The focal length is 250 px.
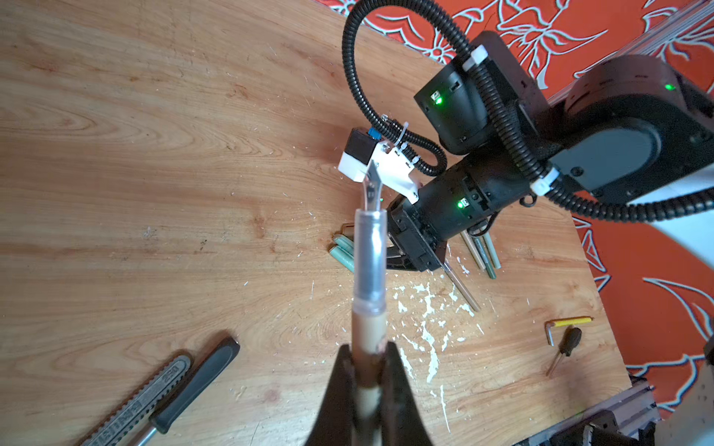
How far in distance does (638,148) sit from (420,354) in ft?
1.003

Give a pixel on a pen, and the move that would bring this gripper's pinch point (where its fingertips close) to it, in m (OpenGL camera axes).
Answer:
[370,262], offset (0.003, 0.037, 0.016)

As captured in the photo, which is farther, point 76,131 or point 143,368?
point 76,131

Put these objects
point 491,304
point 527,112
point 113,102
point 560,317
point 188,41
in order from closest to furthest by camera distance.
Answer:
point 527,112 < point 113,102 < point 188,41 < point 491,304 < point 560,317

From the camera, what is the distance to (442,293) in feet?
1.297

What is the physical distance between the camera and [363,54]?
1.621 ft

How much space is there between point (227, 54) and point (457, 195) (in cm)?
36.4

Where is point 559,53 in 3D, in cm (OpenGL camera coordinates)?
(51.6, 39.6, -65.9)

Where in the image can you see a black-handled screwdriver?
[570, 339]

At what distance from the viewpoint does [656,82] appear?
0.153m

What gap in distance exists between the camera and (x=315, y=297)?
306 millimetres

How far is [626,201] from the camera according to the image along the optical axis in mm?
162

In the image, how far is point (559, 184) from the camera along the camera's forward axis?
17.6cm

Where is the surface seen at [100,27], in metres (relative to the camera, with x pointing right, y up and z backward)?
(-0.306, 0.203, -0.291)

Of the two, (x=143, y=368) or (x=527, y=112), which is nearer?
(x=527, y=112)

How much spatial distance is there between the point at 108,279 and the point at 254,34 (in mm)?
361

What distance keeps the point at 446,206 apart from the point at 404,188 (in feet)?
0.150

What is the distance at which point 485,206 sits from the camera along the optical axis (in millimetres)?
222

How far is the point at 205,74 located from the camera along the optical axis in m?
0.331
